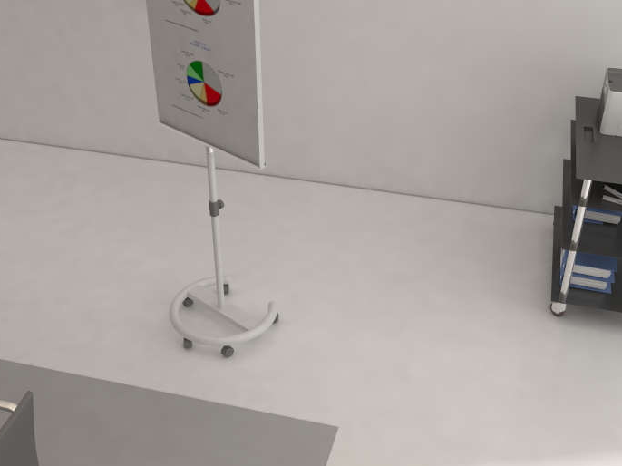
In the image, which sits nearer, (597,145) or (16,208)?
(597,145)

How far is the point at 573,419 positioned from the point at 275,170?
2.65 metres

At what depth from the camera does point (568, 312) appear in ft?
13.9

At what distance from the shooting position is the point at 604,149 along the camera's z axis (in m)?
3.94

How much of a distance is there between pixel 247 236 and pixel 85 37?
175cm

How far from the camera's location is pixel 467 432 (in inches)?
139

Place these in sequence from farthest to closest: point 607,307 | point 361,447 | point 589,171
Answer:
1. point 607,307
2. point 589,171
3. point 361,447

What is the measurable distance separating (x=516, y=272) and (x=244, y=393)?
1.75m

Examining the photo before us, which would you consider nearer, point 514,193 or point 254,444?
point 254,444

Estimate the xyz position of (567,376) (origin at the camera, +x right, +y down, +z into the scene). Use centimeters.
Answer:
(122, 69, 382)

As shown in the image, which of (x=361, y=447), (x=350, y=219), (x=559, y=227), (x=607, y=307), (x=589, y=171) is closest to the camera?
(x=361, y=447)

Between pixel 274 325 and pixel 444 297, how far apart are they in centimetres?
94

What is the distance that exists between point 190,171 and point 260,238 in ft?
3.21

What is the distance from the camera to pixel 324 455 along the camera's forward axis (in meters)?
3.41

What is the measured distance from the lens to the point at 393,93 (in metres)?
4.91

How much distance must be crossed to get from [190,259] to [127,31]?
1.62 m

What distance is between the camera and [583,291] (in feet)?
13.6

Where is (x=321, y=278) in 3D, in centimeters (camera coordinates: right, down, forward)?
(6, 25, 448)

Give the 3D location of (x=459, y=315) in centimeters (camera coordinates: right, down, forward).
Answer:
(78, 43, 420)

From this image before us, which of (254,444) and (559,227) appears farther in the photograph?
(559,227)

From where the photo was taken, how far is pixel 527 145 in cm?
486

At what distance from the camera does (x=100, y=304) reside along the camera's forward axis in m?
4.29

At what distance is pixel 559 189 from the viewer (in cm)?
495
